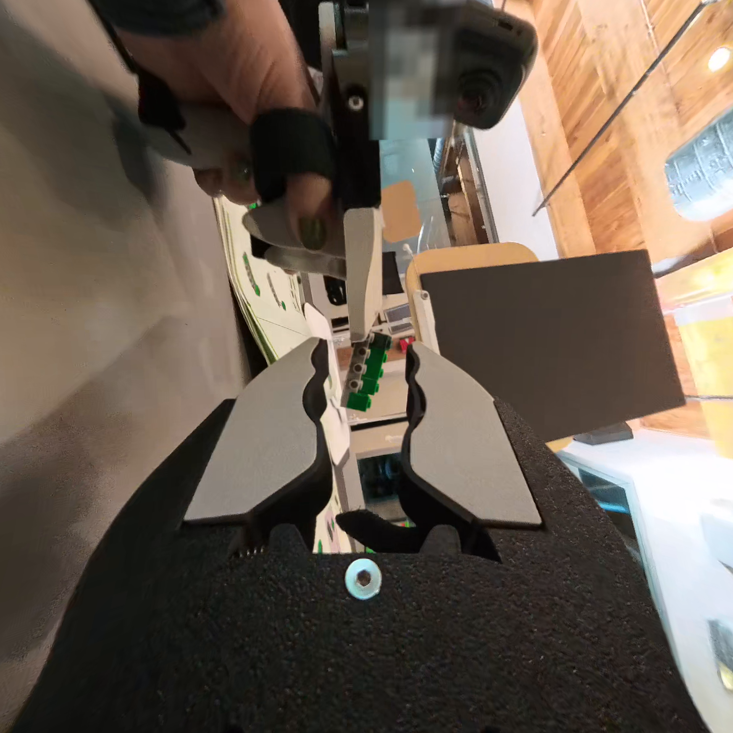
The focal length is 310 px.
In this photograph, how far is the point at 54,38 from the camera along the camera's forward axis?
114 millimetres

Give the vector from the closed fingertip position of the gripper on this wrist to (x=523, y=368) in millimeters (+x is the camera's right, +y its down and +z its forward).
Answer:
(241, 12, 328)

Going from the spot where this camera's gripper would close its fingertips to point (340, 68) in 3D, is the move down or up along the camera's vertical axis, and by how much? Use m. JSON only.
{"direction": "up", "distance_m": 0.097}

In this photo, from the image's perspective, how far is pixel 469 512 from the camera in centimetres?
6.3

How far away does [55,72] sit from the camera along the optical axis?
0.11 meters

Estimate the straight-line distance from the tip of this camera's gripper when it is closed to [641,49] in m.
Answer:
4.27

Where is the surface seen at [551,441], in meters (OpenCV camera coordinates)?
(0.283, 0.115, 0.471)

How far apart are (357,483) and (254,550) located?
520mm

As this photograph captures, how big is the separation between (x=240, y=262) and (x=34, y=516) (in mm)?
194

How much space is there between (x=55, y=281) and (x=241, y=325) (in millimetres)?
123

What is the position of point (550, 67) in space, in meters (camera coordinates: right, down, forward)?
(2.296, -3.729, 3.834)

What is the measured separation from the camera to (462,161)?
4483mm

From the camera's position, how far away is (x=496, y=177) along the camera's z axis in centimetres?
393.9

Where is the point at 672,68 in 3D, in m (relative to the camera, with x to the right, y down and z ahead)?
(2.463, -2.398, 2.478)

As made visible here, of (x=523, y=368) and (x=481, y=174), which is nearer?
(x=523, y=368)

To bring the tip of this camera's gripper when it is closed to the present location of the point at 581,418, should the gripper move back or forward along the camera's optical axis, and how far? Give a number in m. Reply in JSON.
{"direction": "forward", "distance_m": 0.341}

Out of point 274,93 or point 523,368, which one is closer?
point 274,93

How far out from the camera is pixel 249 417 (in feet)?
0.28

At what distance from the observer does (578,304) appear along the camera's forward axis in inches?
19.93

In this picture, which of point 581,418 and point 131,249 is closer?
point 131,249

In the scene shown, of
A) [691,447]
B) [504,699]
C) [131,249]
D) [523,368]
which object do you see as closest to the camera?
[504,699]

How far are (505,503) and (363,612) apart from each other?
1.43 inches

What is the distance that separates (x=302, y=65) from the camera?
0.12 metres

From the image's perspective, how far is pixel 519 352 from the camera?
47.2cm

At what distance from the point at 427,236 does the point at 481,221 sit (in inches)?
33.25

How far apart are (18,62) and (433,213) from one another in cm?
452.8

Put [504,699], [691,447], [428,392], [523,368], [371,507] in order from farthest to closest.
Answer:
[371,507] > [691,447] > [523,368] > [428,392] > [504,699]
